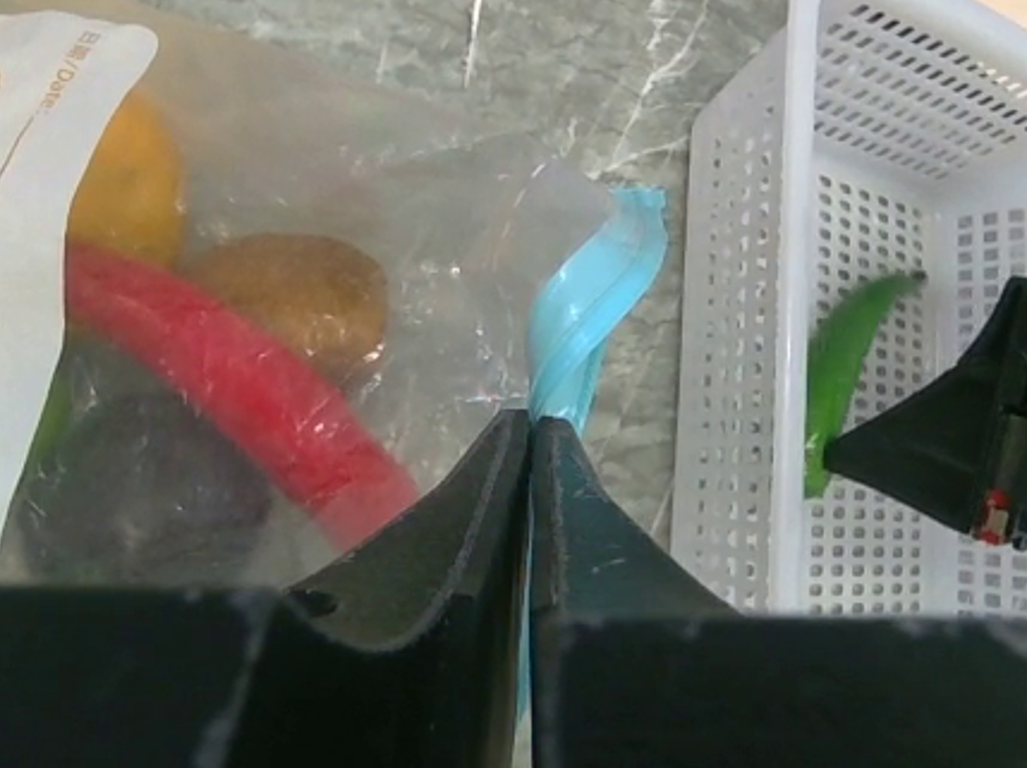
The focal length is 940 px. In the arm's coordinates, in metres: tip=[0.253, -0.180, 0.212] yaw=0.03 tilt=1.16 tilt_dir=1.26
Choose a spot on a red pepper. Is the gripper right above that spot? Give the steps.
Red pepper: pixel (252, 388)
Spot straight below the gripper: (255, 449)
Gap right in the image ≈ -0.001 m
Gap up in the image ≈ 0.017 m
Image right, in the arm's axes = (cos(yaw), sin(yaw)) = (cos(0.03), sin(0.03)) = (1.000, 0.030)
Image up, in the arm's axes = (-sin(yaw), cos(yaw)) = (-0.030, 1.000)
Move = gap right * image right + gap up * image up = -0.001 * (1.000, 0.030) + 0.017 * (-0.030, 1.000) = (-0.002, 0.017) m
Target = tip + move = (0.253, -0.180) + (-0.002, 0.017) = (0.251, -0.163) m
Length of the move = sqrt((-0.002)^2 + 0.017^2) = 0.017 m
Lined up (within 0.02 m)? 0.017 < 0.02, so yes
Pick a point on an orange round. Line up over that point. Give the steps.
Orange round: pixel (125, 211)
Spot straight below the gripper: (255, 449)
Gap right in the image ≈ -0.031 m
Gap up in the image ≈ 0.072 m
Image right, in the arm's axes = (cos(yaw), sin(yaw)) = (cos(0.03), sin(0.03)) = (1.000, 0.030)
Image up, in the arm's axes = (-sin(yaw), cos(yaw)) = (-0.030, 1.000)
Move = gap right * image right + gap up * image up = -0.031 * (1.000, 0.030) + 0.072 * (-0.030, 1.000) = (-0.033, 0.071) m
Target = tip + move = (0.253, -0.180) + (-0.033, 0.071) = (0.220, -0.109) m
Length of the move = sqrt((-0.033)^2 + 0.071^2) = 0.078 m
Lined up already (within 0.02 m)? 0.078 >= 0.02, so no
